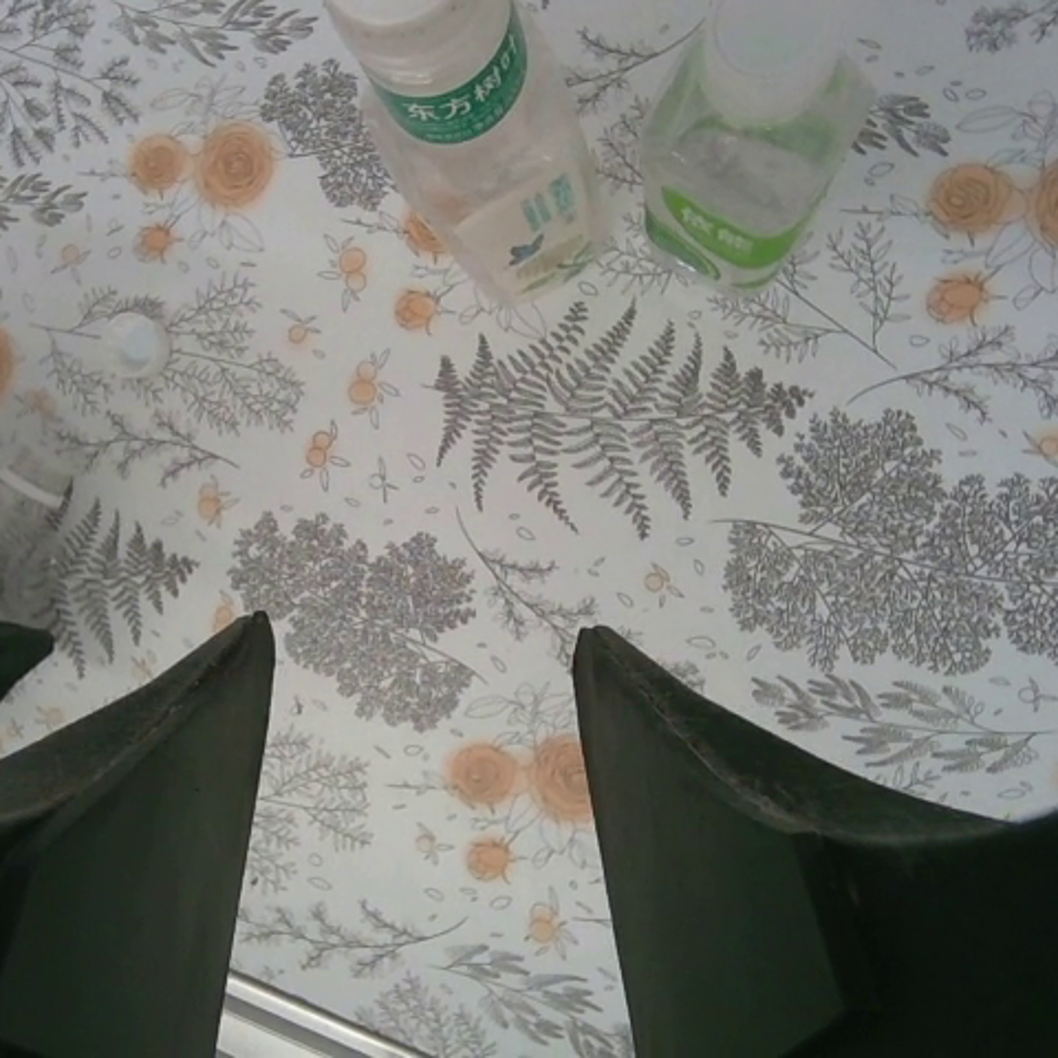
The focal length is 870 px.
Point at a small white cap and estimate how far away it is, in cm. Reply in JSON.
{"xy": [135, 336], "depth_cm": 42.2}
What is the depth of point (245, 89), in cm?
41.2
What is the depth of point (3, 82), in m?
0.45
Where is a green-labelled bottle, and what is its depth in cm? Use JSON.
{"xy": [748, 144], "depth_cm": 23.6}
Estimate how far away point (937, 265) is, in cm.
34.0
